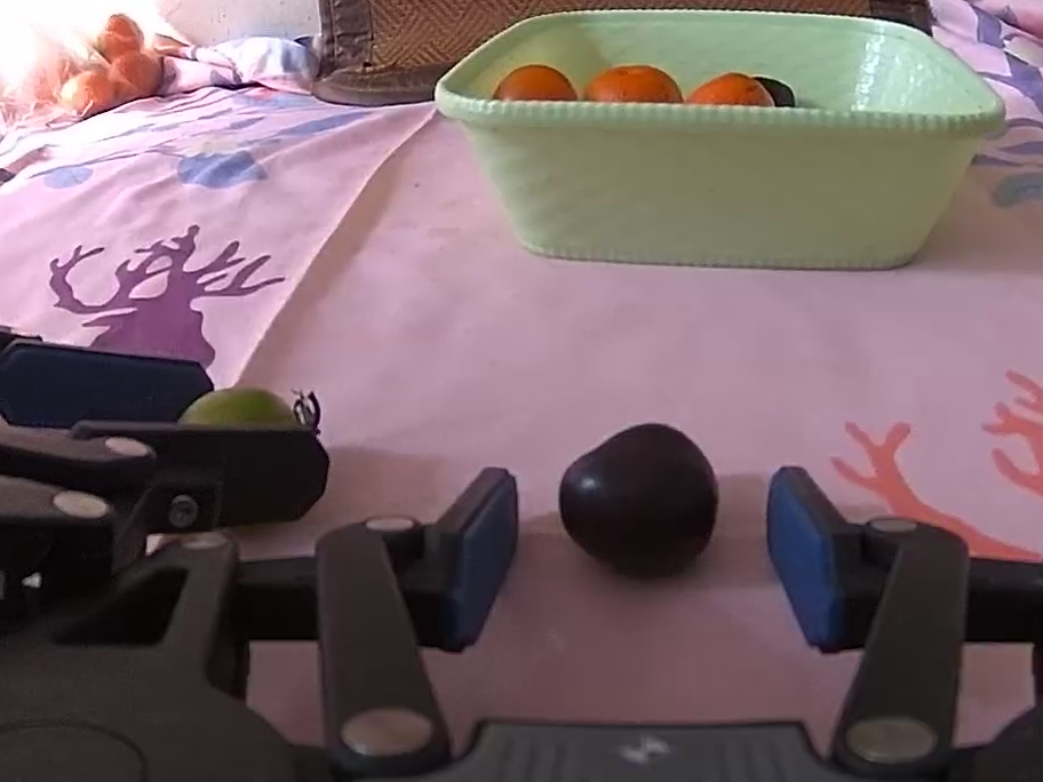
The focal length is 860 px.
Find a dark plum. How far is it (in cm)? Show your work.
Location: (638, 496)
Edge pixels: (582, 548), (708, 461)
Apparent size = sqrt((708 - 582)^2 + (548 - 461)^2) = 153 px
Actual size ≈ 2.6 cm
Distance from the camera = focal length * actual size / apparent size = 860 * 2.6 / 153 = 14.6 cm
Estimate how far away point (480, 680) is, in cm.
13.4
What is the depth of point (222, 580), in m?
0.08
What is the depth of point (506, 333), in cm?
22.8
